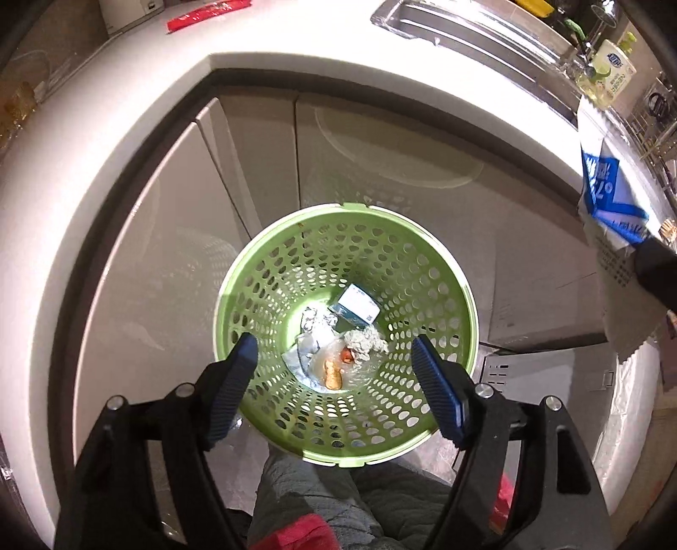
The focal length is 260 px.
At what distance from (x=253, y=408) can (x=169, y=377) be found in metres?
0.122

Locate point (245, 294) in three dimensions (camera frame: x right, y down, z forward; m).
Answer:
(-0.097, 0.020, 0.273)

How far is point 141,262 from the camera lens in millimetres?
174

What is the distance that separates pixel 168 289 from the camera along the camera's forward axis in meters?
0.224

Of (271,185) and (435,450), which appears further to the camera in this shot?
(435,450)

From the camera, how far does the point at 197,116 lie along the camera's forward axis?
0.595ft

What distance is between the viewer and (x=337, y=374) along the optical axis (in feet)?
1.439

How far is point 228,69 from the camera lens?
15.0 cm

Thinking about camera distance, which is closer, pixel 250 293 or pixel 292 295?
pixel 250 293

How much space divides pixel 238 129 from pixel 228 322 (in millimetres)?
202

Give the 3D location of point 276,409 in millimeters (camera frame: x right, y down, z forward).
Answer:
(-64, 149, 260)

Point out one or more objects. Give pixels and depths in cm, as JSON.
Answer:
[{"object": "cabinet doors", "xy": [237, 139], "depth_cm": 25.1}, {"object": "green perforated basket", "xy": [271, 270], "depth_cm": 31.0}, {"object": "grey wad", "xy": [366, 342], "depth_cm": 42.2}, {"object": "small white carton", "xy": [357, 305], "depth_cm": 40.6}]

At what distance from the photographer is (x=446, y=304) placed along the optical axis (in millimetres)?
288

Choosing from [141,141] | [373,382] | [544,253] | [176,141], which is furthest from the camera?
[373,382]

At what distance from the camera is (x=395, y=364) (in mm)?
420

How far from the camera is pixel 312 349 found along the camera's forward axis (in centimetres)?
45.0

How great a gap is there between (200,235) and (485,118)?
0.963 feet

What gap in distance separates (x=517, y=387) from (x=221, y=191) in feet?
3.313
